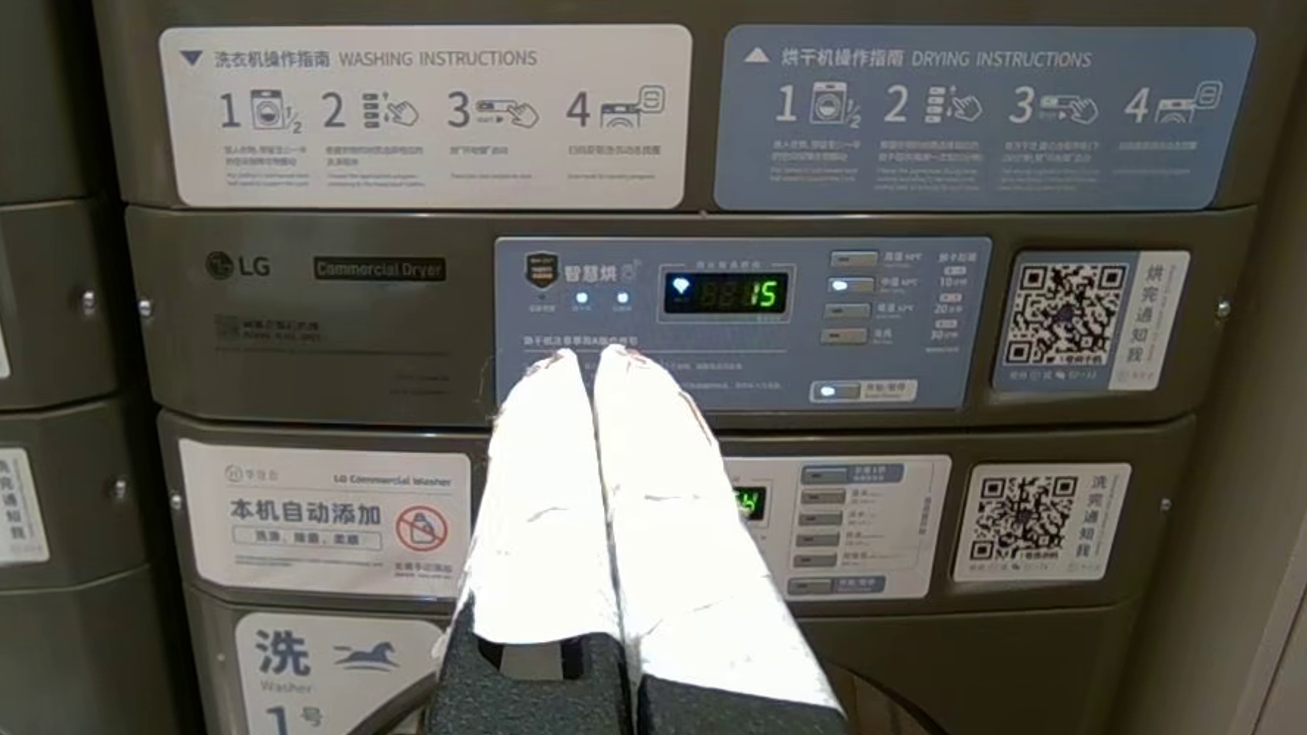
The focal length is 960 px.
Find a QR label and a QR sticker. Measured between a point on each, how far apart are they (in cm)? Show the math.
QR label: pixel (1040, 506), depth ≈ 61.1 cm
QR sticker: pixel (1066, 296), depth ≈ 55.5 cm
Gap in the image plane ≈ 12.8 cm
Depth gap = 61.1 − 55.5 = 5.6 cm
Distance = √(gap in the image plane² + depth gap²) = √(12.8² + 5.6²) = 14.0 cm
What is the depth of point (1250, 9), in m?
0.499
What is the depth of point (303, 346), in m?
0.574
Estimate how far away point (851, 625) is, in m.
0.639
